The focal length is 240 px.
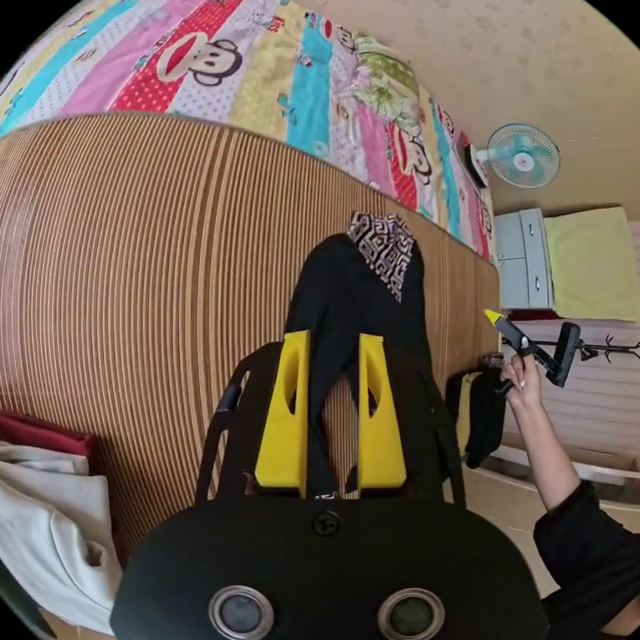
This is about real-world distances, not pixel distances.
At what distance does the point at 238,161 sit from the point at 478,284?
0.896 metres

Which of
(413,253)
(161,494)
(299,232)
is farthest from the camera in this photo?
(413,253)

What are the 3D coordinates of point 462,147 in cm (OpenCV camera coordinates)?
(66.4, -85.9, 84.3)

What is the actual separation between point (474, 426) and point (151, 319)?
84.3 cm

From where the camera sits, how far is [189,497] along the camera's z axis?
24.4 cm

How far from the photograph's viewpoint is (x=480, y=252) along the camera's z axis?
2.729ft

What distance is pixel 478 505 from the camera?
110.4 cm

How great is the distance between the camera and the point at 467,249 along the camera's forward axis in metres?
0.749

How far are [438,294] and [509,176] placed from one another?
0.848m

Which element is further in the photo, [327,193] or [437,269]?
[437,269]

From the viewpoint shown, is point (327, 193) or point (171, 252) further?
point (327, 193)

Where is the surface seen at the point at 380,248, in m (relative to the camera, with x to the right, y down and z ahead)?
(0.121, -0.149, 0.464)

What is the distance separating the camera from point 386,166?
0.513 metres

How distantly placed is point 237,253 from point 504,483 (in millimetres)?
2237

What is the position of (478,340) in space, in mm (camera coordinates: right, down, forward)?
(622, 69, 794)

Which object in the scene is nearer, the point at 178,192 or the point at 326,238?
the point at 178,192

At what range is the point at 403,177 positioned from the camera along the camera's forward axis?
55.1 centimetres

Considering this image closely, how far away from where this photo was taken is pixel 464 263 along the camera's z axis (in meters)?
0.729

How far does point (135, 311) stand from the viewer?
233mm

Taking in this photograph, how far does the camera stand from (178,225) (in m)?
0.264

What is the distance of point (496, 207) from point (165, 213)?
2.277 m

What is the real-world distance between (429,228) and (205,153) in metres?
0.578

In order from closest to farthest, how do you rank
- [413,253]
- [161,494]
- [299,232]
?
[161,494] → [299,232] → [413,253]
